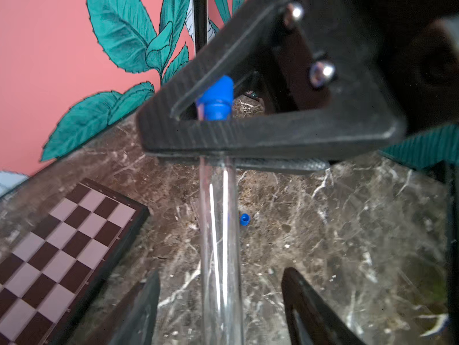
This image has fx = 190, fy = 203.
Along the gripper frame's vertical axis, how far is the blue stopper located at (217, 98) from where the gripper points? 7.5 cm up
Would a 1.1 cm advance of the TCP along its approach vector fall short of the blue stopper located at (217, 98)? Yes
